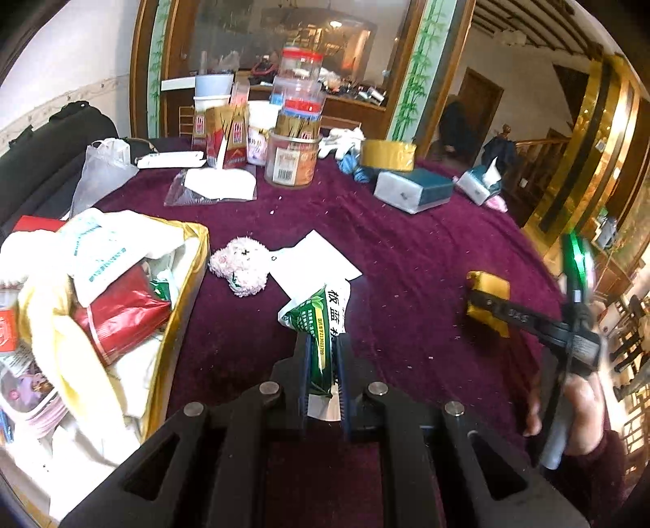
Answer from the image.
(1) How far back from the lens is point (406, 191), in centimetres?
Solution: Roughly 36.5 cm
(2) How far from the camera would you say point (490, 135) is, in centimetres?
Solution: Roughly 339.8 cm
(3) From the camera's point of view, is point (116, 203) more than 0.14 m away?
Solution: Yes
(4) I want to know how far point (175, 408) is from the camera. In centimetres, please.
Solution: Roughly 13.2 cm
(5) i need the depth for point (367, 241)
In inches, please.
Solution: Roughly 12.2 in
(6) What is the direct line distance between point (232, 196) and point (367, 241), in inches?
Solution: Roughly 7.6 in
